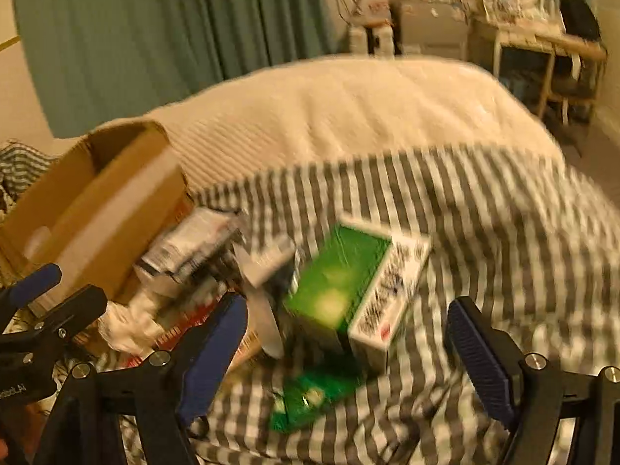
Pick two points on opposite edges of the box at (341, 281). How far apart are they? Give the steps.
Real span ≈ 7.8 cm
Edge pixels: (306, 268), (407, 306)
Span in the image = √((407 - 306)² + (306 - 268)²) = 108 px
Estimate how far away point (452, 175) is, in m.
0.317
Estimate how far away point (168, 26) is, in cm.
147.6
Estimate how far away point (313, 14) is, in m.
1.881
